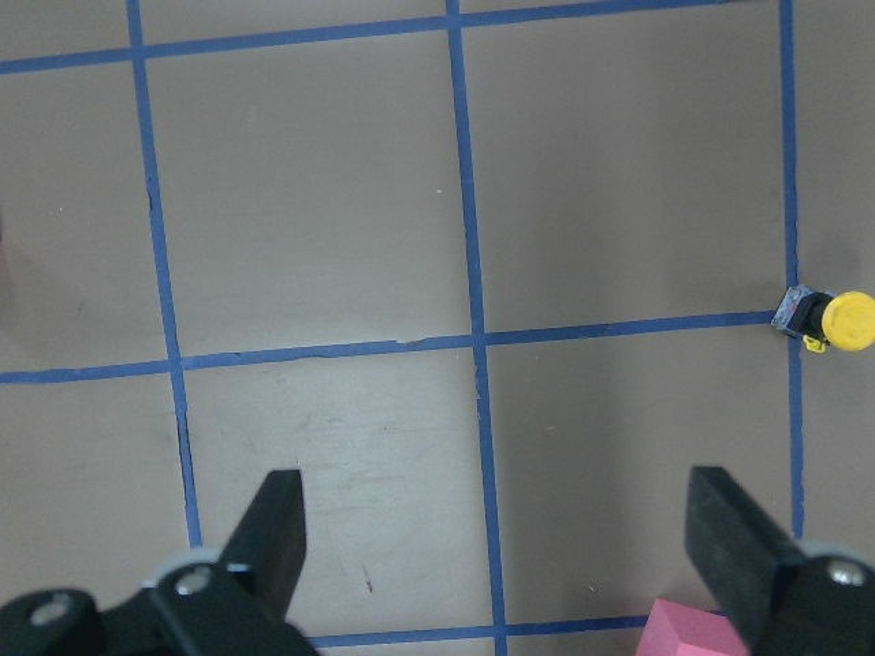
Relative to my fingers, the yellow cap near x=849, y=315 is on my right.
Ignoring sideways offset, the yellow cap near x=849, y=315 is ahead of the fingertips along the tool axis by 10 inches.
